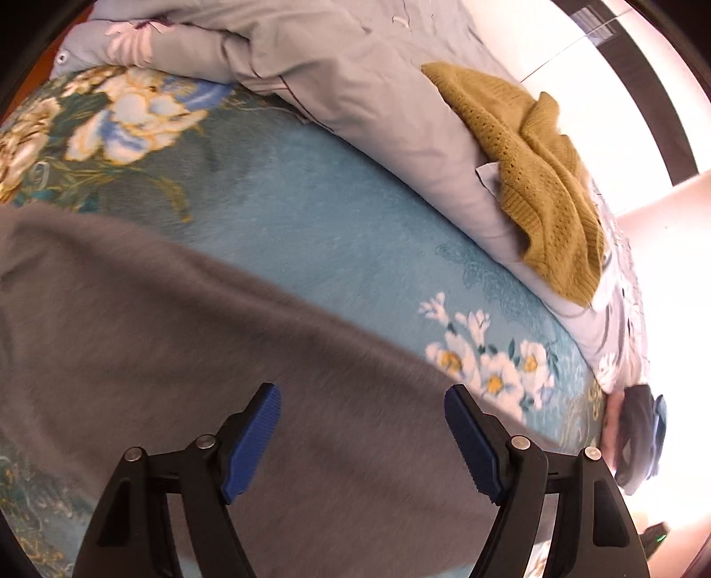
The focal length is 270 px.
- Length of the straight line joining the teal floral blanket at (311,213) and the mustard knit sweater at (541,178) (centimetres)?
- 24.3 centimetres
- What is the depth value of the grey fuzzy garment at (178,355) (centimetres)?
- 13.8 centimetres
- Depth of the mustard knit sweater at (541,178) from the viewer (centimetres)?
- 21.9 centimetres
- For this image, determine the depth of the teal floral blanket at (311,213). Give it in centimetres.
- 19.9 centimetres
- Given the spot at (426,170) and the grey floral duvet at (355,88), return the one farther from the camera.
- The spot at (426,170)
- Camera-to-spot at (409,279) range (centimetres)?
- 22.5 centimetres
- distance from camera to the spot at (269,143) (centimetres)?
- 19.6 centimetres
